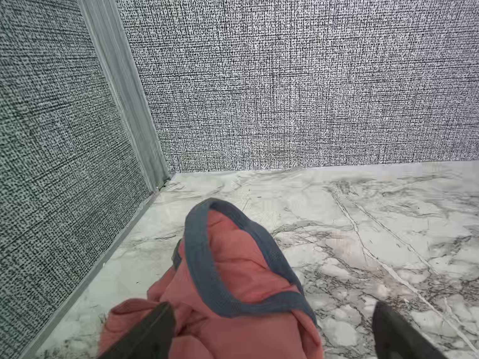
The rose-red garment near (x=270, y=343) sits 4.4 centimeters from the gripper's fingertips.
